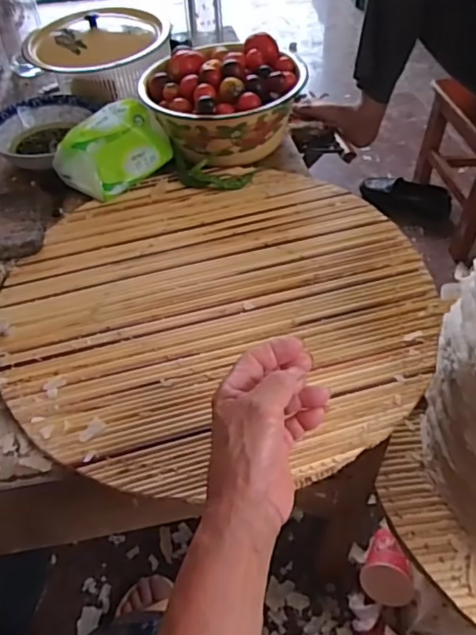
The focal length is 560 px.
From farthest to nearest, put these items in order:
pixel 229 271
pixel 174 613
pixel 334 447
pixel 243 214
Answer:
pixel 243 214 → pixel 229 271 → pixel 334 447 → pixel 174 613

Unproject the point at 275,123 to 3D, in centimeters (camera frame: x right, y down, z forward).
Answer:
(5.1, -26.4, 75.0)

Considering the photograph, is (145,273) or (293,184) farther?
(293,184)

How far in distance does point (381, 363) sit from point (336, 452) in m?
0.105

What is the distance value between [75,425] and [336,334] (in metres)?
0.262

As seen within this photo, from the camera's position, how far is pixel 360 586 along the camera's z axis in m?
0.879

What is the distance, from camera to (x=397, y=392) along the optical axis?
512mm

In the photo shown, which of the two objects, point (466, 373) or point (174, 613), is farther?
point (466, 373)

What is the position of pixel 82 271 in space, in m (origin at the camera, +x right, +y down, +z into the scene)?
(-0.184, -0.054, 0.649)

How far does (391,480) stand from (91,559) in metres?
0.536

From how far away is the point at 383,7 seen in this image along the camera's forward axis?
1.113 m

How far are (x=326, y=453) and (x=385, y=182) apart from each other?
1.229 meters

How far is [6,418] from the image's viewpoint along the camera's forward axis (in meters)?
0.519

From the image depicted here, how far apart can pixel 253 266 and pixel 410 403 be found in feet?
0.745

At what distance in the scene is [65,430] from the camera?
1.630 ft

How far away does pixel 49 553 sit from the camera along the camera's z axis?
3.097 feet

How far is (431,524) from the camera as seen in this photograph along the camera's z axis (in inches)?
25.32

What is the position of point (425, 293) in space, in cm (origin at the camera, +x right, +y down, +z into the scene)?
(19.4, -2.5, 59.2)

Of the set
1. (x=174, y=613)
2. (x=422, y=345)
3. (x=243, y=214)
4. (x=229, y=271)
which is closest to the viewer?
(x=174, y=613)

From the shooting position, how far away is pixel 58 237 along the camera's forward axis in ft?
2.261

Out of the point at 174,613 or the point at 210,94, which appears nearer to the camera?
the point at 174,613

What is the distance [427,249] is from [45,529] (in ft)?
3.783

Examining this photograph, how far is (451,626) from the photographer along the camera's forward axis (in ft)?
2.594
